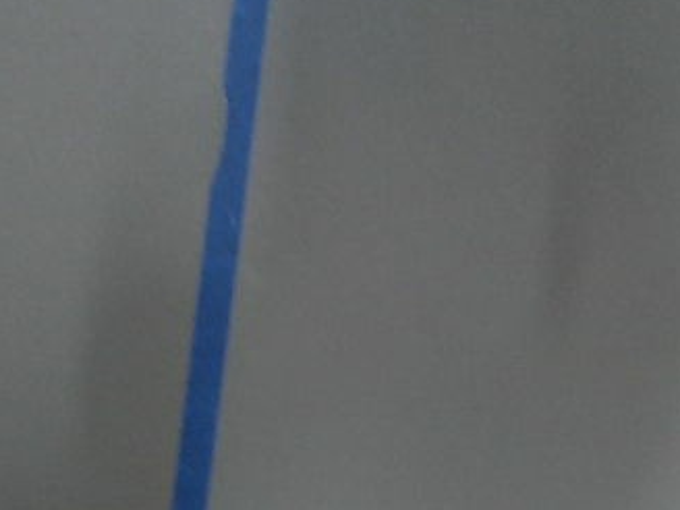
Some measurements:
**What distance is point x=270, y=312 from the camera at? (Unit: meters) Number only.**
0.267

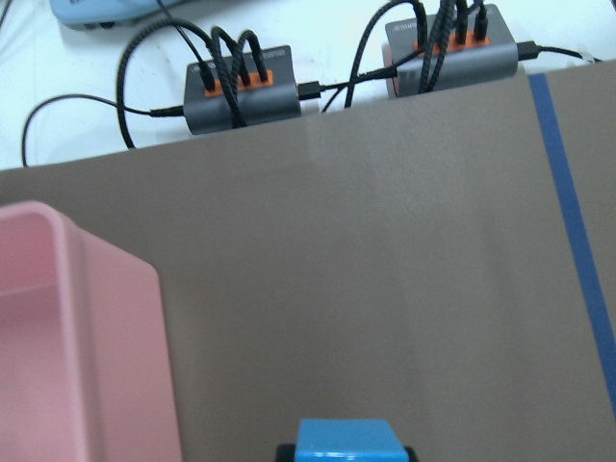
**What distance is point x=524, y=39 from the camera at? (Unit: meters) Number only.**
0.430

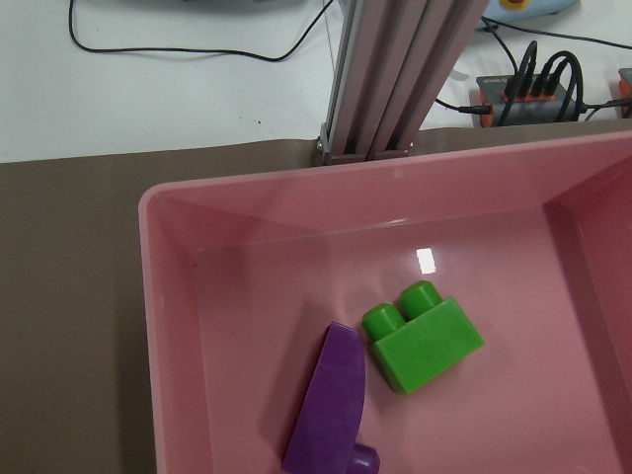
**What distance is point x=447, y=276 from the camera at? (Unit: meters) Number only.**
0.351

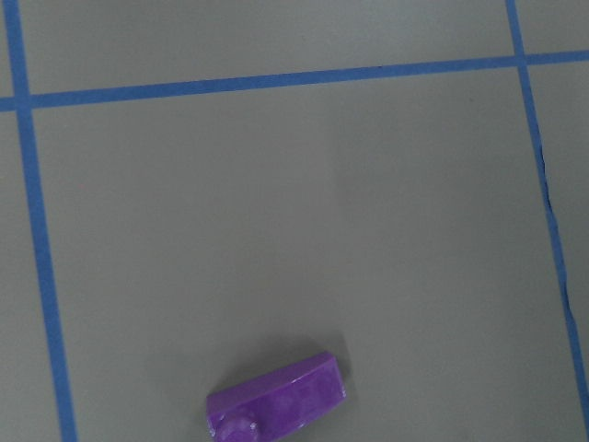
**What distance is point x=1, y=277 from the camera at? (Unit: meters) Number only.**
0.283

